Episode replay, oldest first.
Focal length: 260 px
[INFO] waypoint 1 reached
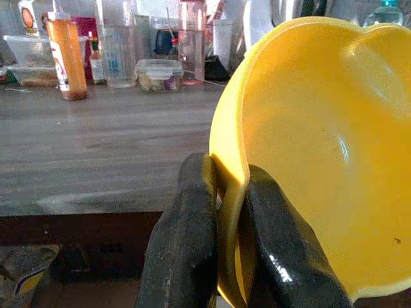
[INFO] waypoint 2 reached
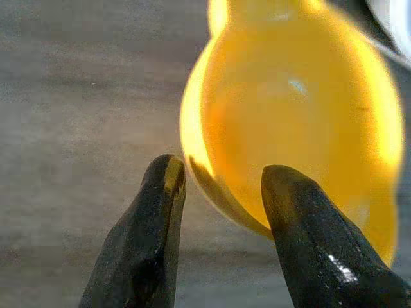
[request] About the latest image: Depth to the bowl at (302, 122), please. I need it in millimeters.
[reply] 162 mm
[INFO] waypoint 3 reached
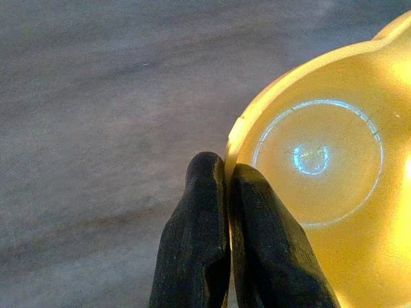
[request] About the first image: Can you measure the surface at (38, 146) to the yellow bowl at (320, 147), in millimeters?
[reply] 353 mm
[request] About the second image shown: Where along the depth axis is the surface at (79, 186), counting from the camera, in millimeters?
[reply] 124 mm
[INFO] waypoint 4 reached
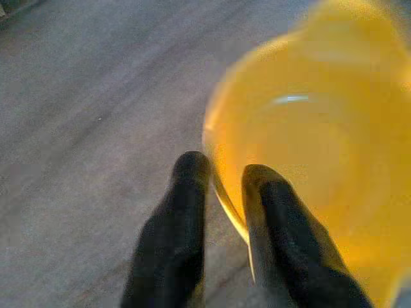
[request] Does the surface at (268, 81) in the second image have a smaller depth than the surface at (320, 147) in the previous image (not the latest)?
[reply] nope
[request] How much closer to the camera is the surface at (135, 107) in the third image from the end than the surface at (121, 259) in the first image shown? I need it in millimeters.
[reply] 771 mm
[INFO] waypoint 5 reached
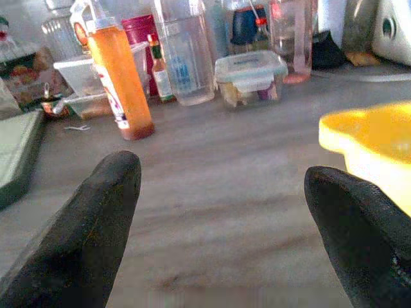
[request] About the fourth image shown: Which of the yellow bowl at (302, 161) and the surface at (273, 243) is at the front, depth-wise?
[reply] the surface at (273, 243)
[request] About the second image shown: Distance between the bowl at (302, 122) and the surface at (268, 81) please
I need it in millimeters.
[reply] 33 mm
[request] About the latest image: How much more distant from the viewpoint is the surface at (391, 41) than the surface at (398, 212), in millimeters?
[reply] 375 mm
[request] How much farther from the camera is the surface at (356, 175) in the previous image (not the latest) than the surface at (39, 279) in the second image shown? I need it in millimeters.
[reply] 53 mm
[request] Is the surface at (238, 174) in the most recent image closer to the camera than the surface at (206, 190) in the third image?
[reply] nope
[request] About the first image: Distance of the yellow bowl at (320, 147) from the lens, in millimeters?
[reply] 156 mm
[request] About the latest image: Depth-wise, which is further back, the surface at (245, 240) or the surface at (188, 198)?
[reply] the surface at (188, 198)
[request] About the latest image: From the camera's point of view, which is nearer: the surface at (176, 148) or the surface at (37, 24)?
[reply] the surface at (176, 148)
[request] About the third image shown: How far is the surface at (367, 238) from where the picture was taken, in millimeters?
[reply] 140 mm
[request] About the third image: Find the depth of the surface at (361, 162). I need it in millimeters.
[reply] 140 mm
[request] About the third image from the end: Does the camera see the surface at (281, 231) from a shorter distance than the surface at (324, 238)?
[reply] yep
